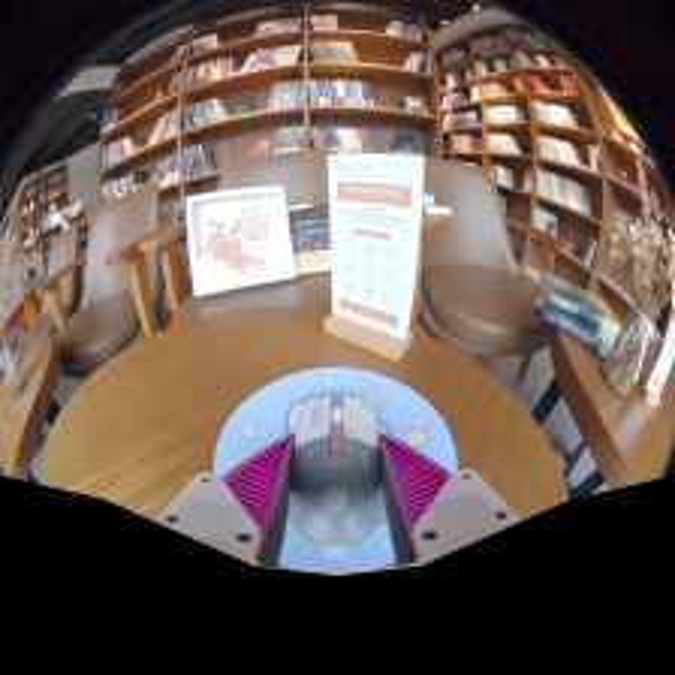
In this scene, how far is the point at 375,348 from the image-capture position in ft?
1.004

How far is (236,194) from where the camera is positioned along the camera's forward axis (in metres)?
0.613

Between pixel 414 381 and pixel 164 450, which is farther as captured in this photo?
pixel 414 381

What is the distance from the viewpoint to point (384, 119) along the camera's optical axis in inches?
53.36

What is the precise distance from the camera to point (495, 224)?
0.836m

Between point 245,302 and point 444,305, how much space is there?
1.573ft

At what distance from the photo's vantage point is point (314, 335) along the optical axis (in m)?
0.334

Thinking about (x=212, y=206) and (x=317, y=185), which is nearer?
(x=212, y=206)

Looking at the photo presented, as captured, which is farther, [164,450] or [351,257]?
[351,257]

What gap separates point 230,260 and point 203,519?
684mm

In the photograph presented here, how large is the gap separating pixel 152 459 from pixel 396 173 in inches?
13.56

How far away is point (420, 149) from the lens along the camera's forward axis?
156.8 cm

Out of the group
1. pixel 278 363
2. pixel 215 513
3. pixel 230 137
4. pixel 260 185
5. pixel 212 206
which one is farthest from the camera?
pixel 230 137

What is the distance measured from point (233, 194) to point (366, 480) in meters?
0.738

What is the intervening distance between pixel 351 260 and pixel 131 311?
0.733 meters

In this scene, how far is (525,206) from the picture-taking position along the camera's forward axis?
182.2 cm

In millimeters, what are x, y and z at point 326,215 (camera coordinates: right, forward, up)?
(-33, 752, 371)

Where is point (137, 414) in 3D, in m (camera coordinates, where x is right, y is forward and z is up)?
(-0.220, 0.215, -0.085)

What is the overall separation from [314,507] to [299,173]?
2.972 feet

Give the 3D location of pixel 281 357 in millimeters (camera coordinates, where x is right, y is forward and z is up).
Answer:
(-65, 300, -24)

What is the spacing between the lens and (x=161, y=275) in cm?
76.0

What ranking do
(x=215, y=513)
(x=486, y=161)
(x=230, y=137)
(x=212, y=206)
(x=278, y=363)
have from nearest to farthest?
(x=215, y=513) → (x=278, y=363) → (x=212, y=206) → (x=230, y=137) → (x=486, y=161)

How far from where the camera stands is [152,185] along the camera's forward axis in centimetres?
69.3
